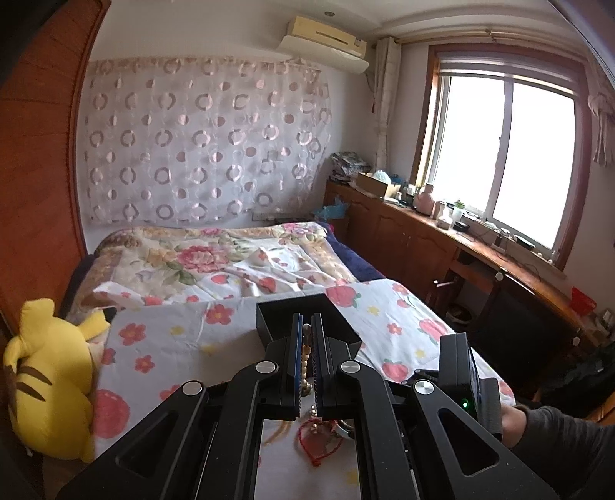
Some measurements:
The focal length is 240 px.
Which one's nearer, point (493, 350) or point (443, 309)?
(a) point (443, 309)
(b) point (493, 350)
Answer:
(b) point (493, 350)
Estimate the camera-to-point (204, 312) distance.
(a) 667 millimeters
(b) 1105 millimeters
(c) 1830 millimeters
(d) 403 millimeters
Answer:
(d) 403 millimeters
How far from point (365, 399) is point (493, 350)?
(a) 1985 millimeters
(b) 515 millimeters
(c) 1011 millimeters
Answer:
(c) 1011 millimeters
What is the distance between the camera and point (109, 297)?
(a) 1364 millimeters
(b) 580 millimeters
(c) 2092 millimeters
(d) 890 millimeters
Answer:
(b) 580 millimeters
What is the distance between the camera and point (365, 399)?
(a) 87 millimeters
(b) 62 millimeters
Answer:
(b) 62 millimeters
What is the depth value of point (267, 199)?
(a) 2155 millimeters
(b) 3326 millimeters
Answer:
(a) 2155 millimeters
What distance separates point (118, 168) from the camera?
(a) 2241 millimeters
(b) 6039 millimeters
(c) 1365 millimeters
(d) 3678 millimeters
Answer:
(c) 1365 millimeters
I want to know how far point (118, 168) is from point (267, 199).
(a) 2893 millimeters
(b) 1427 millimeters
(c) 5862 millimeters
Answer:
(b) 1427 millimeters
